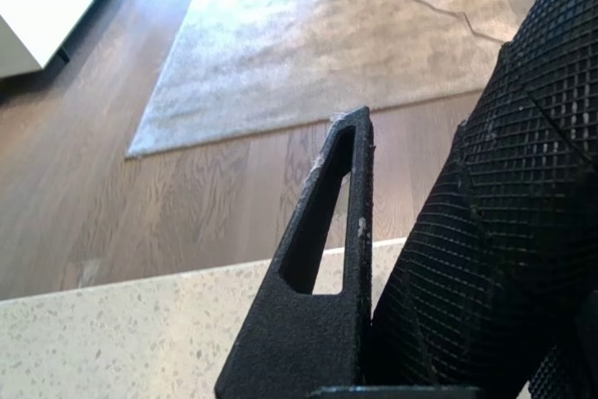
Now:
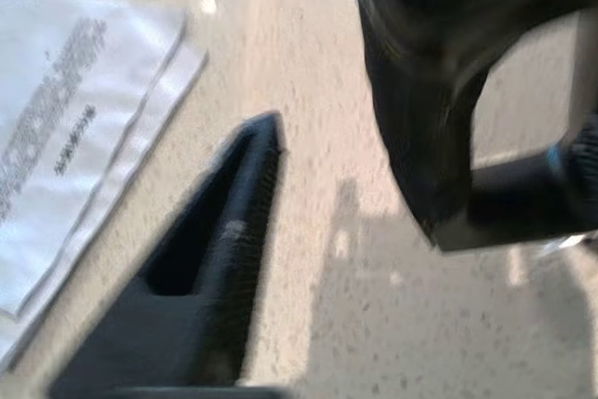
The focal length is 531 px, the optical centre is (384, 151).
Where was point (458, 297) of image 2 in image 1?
out of view
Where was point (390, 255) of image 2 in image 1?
out of view
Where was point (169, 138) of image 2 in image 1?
out of view
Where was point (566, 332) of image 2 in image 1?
out of view
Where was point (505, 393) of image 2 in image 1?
out of view
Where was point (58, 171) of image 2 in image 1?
out of view
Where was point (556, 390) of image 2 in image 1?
out of view
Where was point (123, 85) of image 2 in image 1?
out of view
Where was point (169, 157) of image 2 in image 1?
out of view
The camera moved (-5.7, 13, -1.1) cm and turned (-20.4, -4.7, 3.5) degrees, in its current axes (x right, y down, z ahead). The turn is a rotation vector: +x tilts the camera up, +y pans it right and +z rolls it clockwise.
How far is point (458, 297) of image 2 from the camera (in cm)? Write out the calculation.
Match in image 1: out of view, so can't triangulate
Depth by eye ≈ 24.2 cm
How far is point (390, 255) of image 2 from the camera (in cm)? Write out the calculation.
Match in image 1: out of view, so can't triangulate
Depth by eye ≈ 25.9 cm
